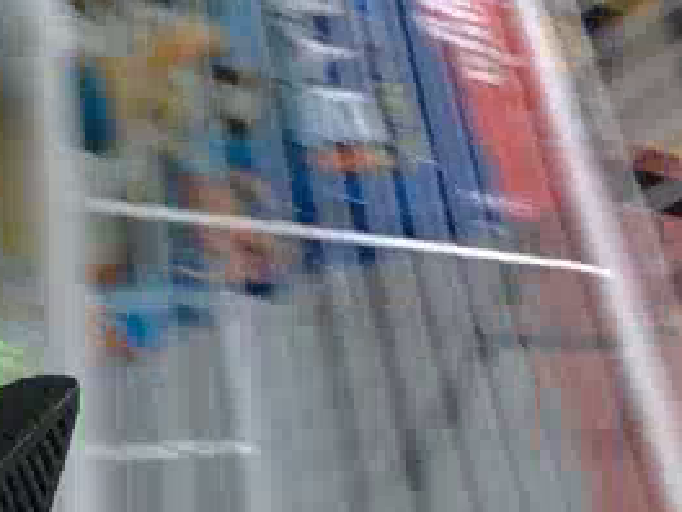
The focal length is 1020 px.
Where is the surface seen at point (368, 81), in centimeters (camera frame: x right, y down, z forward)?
(1.2, -7.9, 45.7)

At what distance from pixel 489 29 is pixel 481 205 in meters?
0.09

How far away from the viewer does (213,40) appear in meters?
0.47

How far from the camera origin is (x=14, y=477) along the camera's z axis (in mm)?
146

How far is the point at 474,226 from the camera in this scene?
17.69 inches

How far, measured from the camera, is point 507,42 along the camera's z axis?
48.4 centimetres

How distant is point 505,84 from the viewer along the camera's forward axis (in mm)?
474

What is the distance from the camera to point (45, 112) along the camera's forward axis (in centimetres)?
28.7

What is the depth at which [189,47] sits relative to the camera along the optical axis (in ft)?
1.56

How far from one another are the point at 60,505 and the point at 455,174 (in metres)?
0.25

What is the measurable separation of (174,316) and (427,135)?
15.9 cm

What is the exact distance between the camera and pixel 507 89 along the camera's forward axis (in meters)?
0.47

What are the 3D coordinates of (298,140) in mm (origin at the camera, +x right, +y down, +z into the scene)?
(-18, -50, 445)

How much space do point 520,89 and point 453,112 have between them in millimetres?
38

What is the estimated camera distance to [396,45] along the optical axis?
0.47 metres

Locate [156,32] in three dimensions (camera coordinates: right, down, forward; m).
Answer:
(-0.087, -0.106, 0.486)

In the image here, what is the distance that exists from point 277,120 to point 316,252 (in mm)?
61
